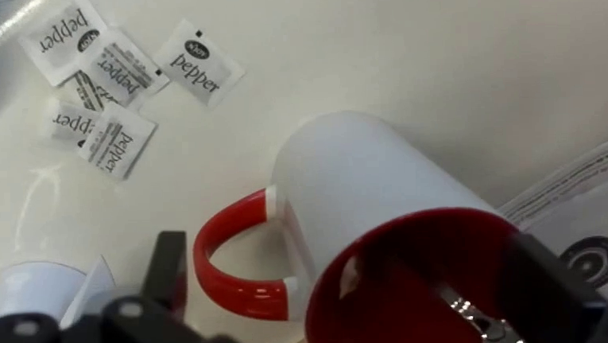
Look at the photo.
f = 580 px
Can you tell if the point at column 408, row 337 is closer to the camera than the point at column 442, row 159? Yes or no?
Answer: yes
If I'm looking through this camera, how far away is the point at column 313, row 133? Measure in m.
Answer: The depth is 0.287 m.
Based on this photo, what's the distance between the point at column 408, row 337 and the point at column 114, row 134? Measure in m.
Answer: Straight line: 0.163 m.
